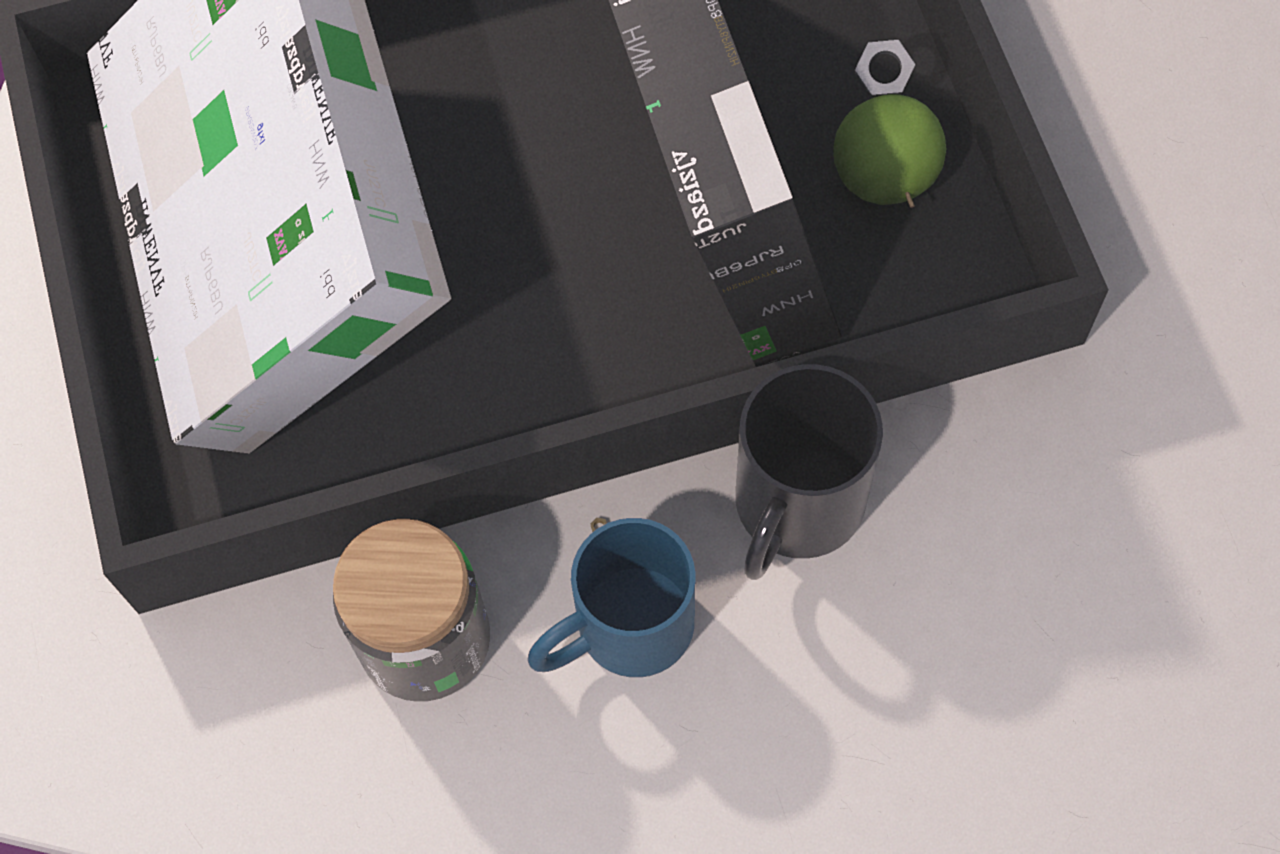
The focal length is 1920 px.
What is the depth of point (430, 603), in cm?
102.8
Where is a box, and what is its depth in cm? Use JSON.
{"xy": [262, 205], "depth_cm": 110.6}
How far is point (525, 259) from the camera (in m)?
1.226
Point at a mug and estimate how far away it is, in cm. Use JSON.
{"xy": [626, 596], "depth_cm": 113.6}
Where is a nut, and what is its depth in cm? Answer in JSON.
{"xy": [890, 49], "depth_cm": 119.2}
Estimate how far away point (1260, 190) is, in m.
1.237
